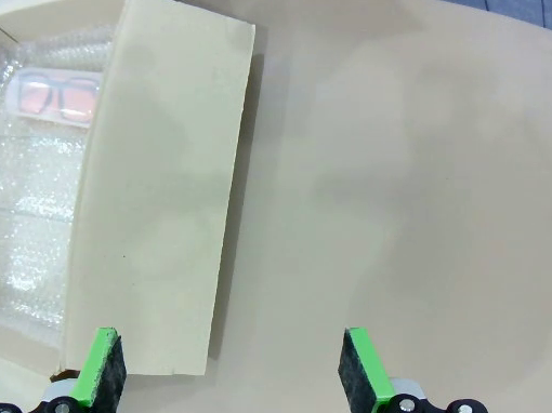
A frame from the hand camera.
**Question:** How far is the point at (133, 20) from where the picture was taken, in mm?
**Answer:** Roughly 307 millimeters from the viewpoint.

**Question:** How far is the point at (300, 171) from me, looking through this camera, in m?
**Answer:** It's roughly 0.363 meters from the lens.

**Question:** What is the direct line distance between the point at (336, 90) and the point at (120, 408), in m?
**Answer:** Approximately 0.395 meters.

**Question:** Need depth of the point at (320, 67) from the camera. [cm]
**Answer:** Around 37.6 centimeters.

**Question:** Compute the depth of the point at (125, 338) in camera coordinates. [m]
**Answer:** Approximately 0.294 meters.

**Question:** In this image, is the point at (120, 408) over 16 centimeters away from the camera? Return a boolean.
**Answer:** true

